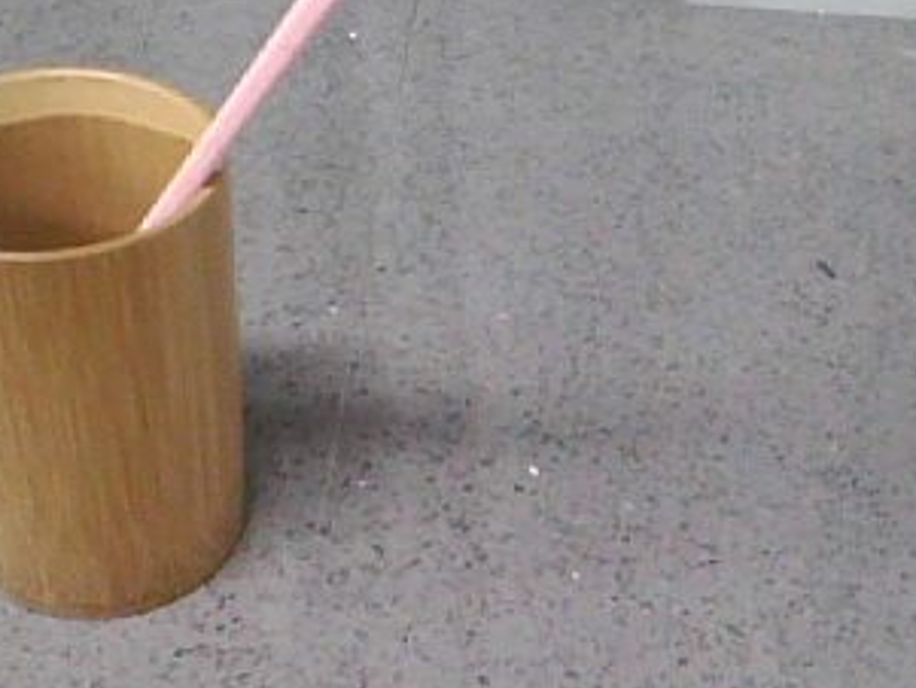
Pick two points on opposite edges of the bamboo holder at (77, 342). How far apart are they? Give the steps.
Actual size: about 14.7 cm
Edge pixels: (15, 74), (166, 600)
Apparent size = sqrt((166 - 15)^2 + (600 - 74)^2) = 547 px
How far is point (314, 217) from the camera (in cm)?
55.9
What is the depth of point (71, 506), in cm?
38.2
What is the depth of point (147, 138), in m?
0.39
